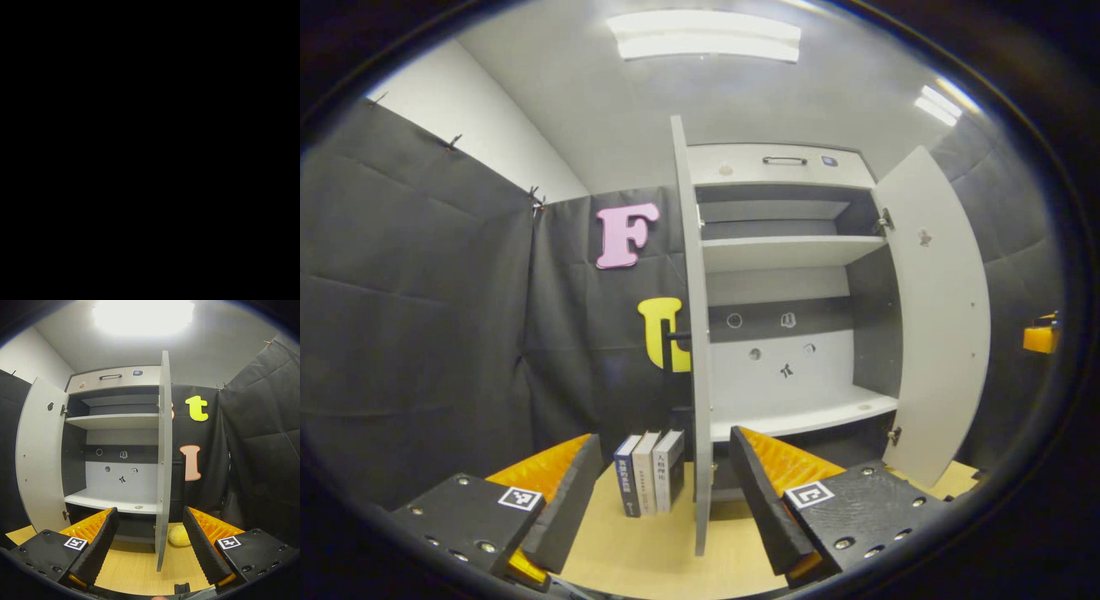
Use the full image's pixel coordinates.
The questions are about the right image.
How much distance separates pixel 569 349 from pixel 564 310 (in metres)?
0.15

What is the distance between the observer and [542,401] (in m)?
0.76

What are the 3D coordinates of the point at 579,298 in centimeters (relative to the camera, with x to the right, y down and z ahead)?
(-39.1, -0.9, 79.9)

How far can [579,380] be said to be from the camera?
2.552ft

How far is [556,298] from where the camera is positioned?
79.5 cm

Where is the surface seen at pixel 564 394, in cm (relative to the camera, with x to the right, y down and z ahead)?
(-44.9, 36.6, 77.0)

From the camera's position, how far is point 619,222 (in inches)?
30.06

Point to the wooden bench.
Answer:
(646, 550)

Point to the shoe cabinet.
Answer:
[790, 293]

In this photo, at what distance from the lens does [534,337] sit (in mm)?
777

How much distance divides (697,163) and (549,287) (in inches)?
26.95

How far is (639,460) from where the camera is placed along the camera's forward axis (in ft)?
1.05

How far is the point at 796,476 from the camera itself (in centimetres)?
7.5

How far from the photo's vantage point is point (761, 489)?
70 mm
